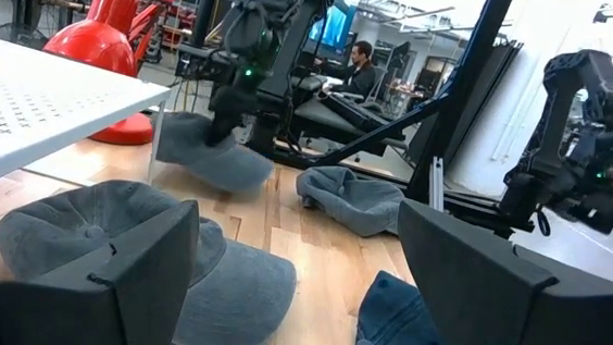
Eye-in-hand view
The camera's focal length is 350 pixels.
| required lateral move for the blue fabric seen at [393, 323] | right |
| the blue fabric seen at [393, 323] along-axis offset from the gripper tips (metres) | 0.145 |
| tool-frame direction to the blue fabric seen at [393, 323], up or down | down |
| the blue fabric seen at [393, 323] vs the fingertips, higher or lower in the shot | lower |
